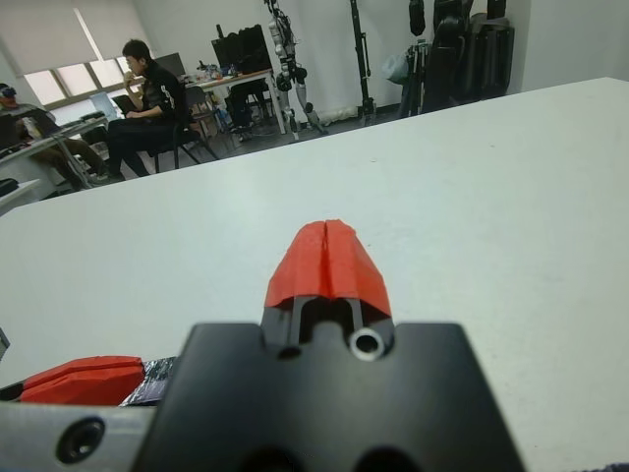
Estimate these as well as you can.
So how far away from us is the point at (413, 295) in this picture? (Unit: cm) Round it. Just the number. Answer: 22
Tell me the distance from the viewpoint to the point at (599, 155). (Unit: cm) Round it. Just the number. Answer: 32
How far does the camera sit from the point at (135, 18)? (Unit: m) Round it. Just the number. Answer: 3.49
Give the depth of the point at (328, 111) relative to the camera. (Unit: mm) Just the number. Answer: 3102
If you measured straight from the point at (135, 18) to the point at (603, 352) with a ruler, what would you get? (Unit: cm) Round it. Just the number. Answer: 508
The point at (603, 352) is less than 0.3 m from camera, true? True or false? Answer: true
